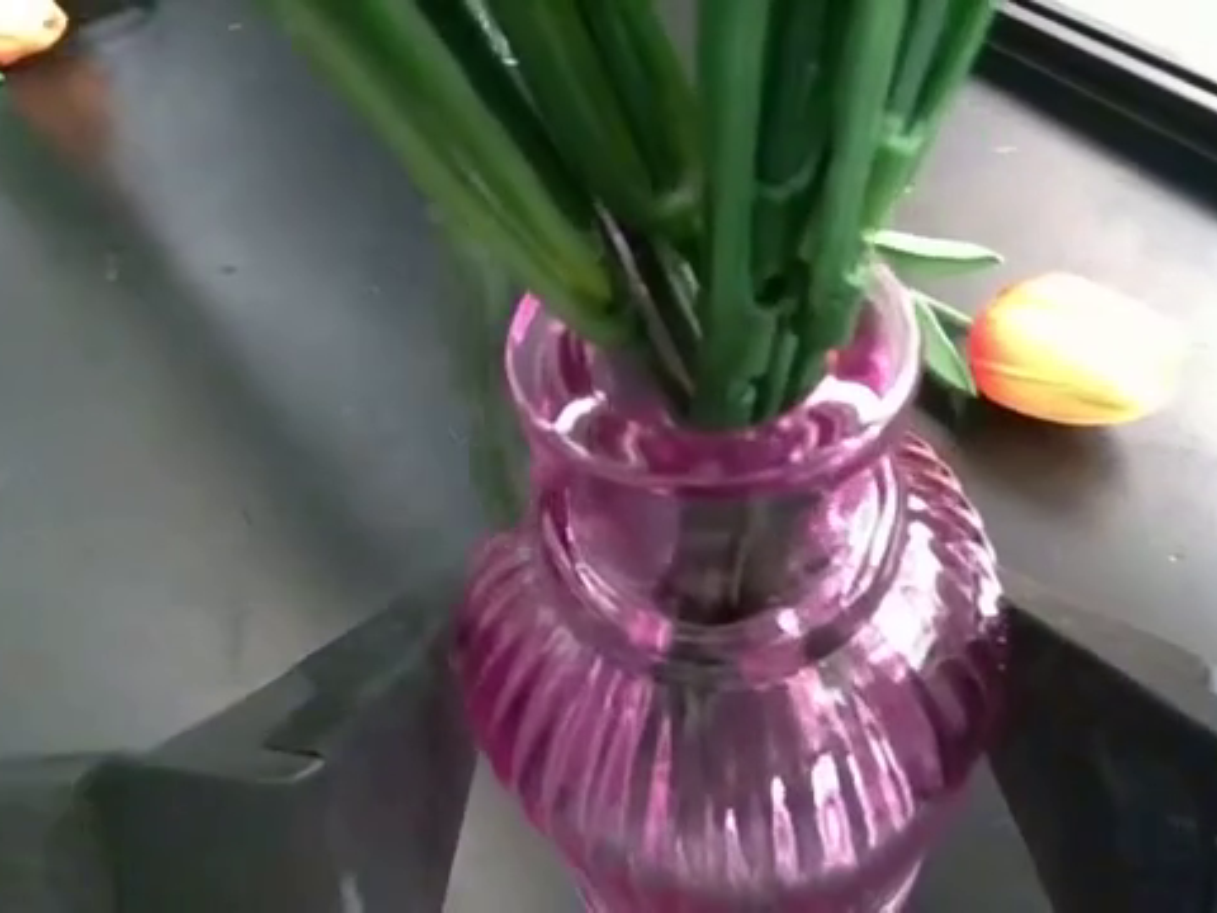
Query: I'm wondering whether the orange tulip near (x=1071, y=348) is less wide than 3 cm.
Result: no
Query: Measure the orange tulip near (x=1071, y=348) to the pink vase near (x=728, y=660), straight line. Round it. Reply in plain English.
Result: Straight line: 15 cm.
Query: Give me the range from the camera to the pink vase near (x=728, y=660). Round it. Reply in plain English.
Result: 8 cm from the camera.
